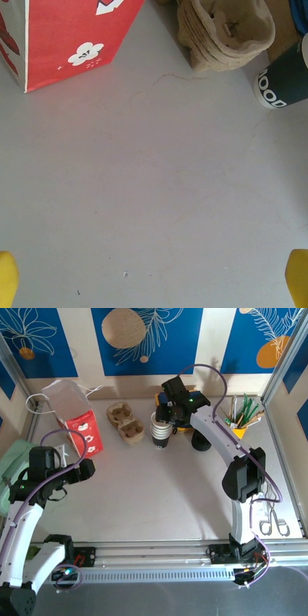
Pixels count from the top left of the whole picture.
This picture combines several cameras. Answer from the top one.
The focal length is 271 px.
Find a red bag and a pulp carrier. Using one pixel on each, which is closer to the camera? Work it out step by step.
Red bag: at (63, 41), depth ≈ 21.8 cm
Pulp carrier: at (225, 31), depth ≈ 35.2 cm
Depths: 21.8 < 35.2
Closer: red bag
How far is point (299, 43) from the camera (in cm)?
34.9
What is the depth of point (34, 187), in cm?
26.3
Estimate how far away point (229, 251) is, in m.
0.336
